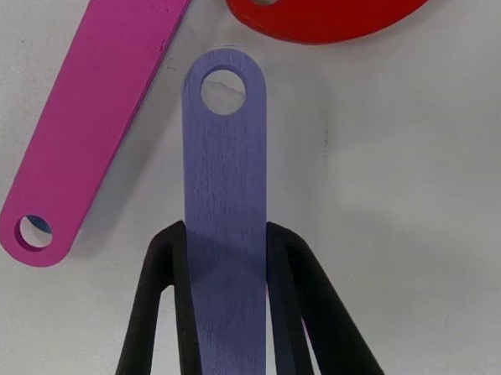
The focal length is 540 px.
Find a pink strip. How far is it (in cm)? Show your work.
Pixel: (93, 116)
Edges: (53, 84), (132, 122)
Size in pixels = sqrt((132 - 53)**2 + (122 - 84)**2) = 88 px
Physical size ~ 2.1 cm
Distance from the camera = focal length * physical size / size in pixels = 540 * 2.1 / 88 = 12.9 cm
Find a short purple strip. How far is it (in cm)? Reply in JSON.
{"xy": [226, 218], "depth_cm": 11.7}
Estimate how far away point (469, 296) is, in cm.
15.0
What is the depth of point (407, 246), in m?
0.146
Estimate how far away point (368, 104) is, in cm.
13.5
